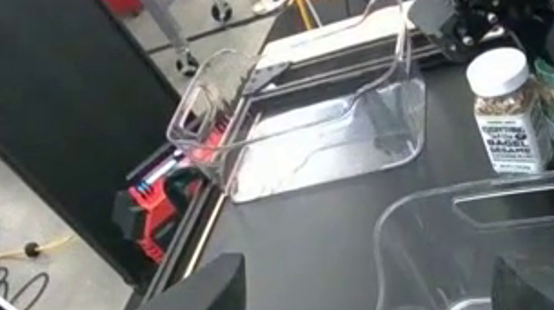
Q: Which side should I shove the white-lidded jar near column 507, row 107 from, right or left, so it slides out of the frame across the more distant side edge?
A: Right.
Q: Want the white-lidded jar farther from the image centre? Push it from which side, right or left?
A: Left.
